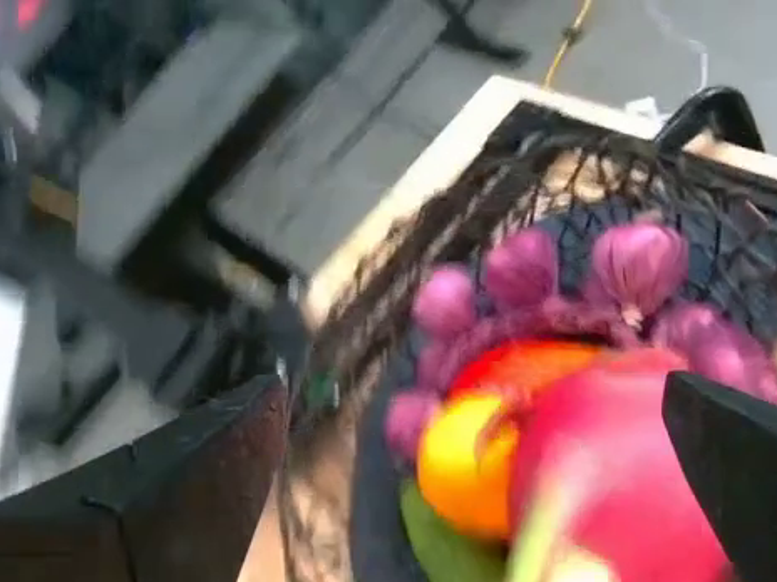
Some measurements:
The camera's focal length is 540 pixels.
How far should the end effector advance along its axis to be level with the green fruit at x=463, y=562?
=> The green fruit at x=463, y=562: 11.4 cm.
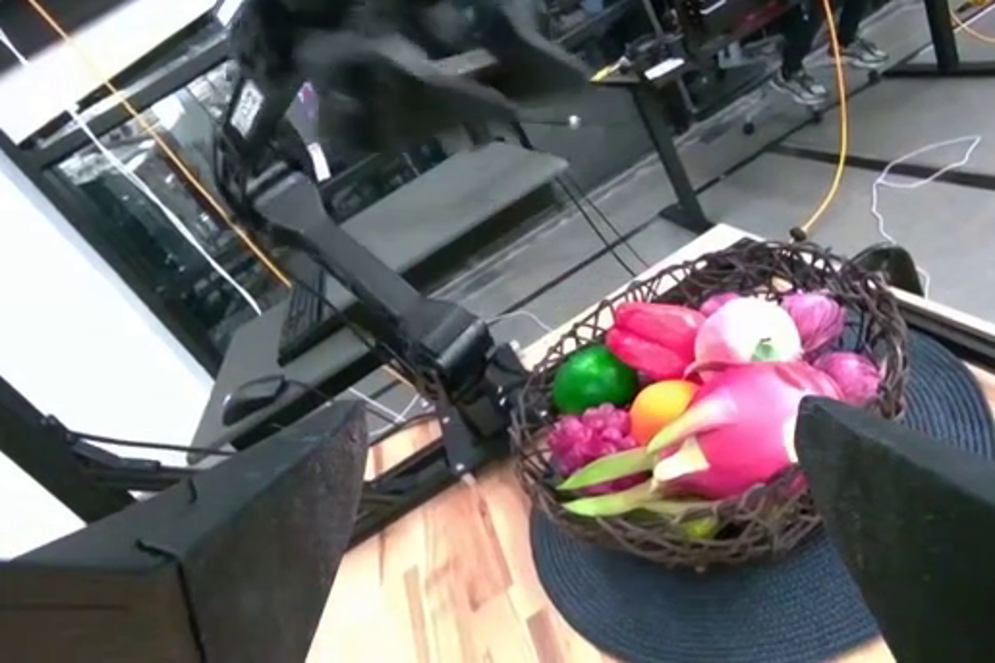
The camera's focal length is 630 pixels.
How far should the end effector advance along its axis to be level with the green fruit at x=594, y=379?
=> The green fruit at x=594, y=379: 38.0 cm.
